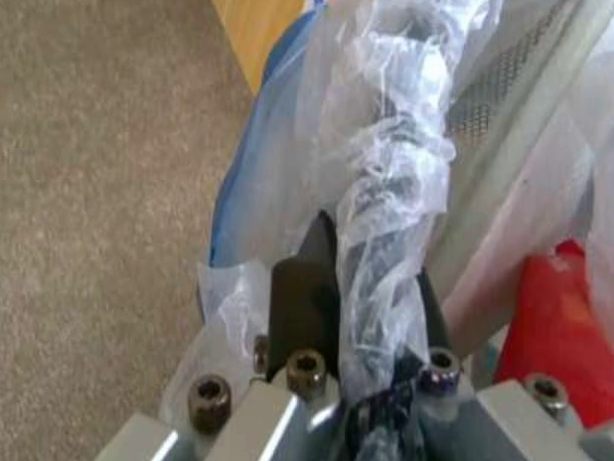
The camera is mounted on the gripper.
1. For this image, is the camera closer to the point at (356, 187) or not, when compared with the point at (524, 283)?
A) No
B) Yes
B
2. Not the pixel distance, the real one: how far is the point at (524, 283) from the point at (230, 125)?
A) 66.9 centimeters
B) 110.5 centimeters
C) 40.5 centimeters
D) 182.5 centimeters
C
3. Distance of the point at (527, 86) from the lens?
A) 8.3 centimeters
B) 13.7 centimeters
B
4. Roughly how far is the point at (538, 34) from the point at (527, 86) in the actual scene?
1.3 centimeters
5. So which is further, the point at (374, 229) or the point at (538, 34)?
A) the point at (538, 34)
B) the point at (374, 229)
A
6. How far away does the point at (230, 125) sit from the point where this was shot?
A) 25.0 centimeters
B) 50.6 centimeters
B
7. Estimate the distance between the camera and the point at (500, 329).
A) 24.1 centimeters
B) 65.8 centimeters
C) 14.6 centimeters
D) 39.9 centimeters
C
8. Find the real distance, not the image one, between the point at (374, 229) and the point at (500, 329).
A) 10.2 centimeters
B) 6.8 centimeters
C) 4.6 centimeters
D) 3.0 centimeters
B
